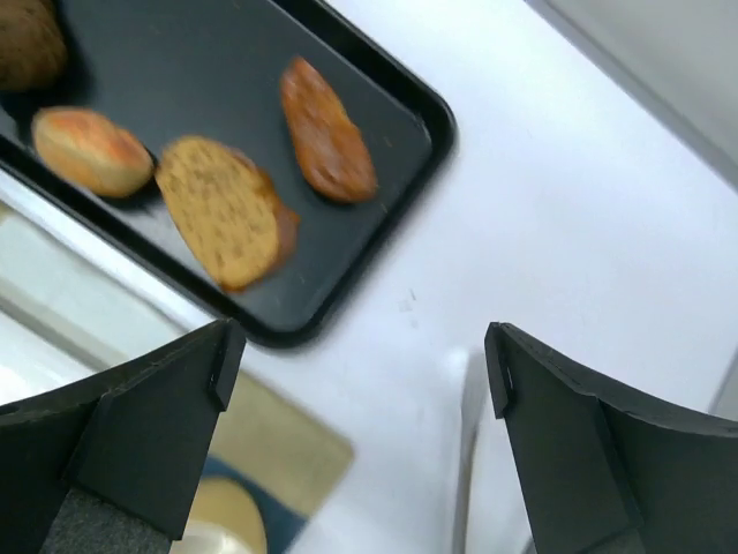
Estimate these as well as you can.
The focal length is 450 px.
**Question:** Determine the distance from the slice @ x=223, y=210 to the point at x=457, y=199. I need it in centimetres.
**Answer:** It's about 19 cm.

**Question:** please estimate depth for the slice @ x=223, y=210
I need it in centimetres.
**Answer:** It's about 32 cm away.

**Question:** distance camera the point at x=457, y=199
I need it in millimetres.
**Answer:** The camera is 378 mm from the point at x=457, y=199.

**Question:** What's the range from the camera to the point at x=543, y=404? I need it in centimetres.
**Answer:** 10 cm.

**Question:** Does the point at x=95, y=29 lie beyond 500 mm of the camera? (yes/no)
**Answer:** no

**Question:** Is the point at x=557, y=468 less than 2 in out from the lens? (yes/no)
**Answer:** no

